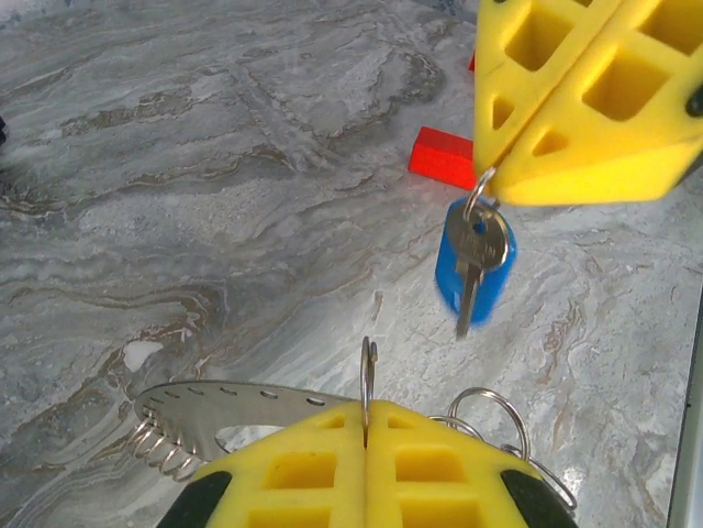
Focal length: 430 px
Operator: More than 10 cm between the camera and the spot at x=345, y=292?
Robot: Yep.
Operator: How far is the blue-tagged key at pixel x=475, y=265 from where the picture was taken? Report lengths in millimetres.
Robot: 103 mm or so.
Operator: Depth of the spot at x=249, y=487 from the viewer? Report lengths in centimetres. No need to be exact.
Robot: Somewhere near 6 cm.
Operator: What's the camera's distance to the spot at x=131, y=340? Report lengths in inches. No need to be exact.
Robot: Estimated at 10 in.
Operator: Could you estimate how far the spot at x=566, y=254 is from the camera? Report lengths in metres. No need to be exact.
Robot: Approximately 0.34 m.
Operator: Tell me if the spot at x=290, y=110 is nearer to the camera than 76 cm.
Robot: Yep.
